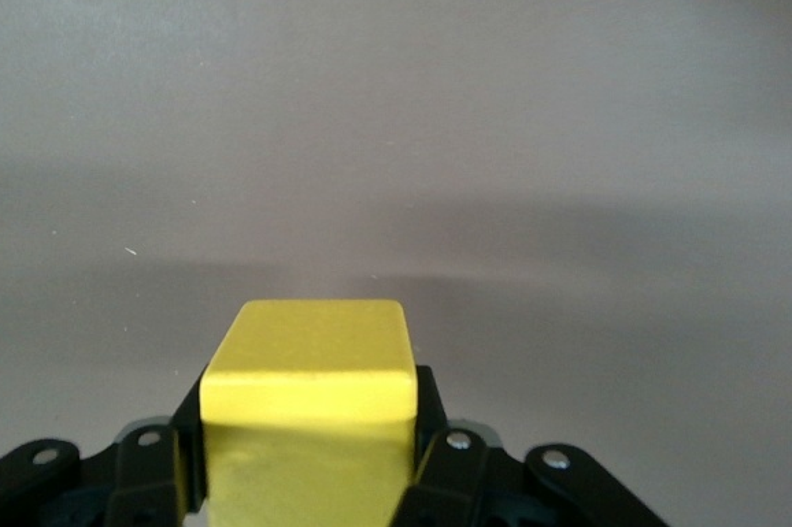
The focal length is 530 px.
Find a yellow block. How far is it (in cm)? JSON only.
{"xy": [308, 383], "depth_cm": 13.1}
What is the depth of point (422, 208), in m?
0.261
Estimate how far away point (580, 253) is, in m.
0.264
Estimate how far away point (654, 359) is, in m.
0.272
